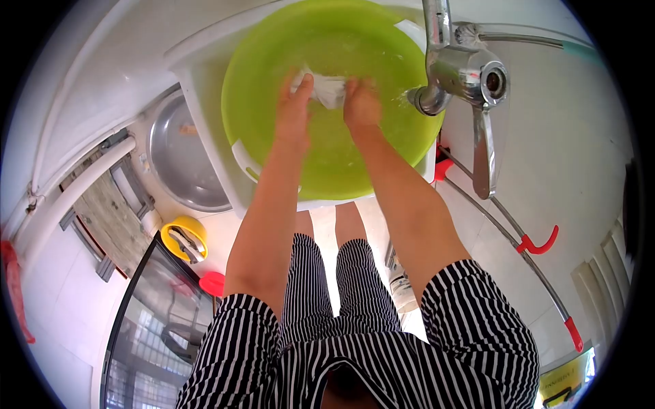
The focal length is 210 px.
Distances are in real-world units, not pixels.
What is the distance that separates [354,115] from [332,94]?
68 mm

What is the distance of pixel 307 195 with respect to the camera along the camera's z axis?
1.476ft

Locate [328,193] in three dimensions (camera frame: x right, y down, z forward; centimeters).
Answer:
(2.1, -3.8, 45.8)

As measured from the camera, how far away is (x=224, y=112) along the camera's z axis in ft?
0.99

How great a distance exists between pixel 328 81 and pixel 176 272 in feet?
5.52

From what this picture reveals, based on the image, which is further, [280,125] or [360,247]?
[360,247]

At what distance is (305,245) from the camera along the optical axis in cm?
68.7

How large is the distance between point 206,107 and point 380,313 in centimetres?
65.0

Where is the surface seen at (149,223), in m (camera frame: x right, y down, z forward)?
(-0.958, 0.072, 0.894)

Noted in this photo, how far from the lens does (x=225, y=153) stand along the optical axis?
0.39m

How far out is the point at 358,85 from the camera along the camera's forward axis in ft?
1.18

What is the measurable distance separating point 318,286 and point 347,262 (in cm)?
12.2

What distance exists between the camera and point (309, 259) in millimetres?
661

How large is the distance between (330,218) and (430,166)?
72.8cm

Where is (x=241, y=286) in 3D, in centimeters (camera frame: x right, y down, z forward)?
(-9.6, 9.4, 23.7)

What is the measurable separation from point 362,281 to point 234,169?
0.47 m

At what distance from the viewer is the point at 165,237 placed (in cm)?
100.2

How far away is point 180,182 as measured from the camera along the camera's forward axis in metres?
0.85

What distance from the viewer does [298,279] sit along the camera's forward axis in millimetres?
600
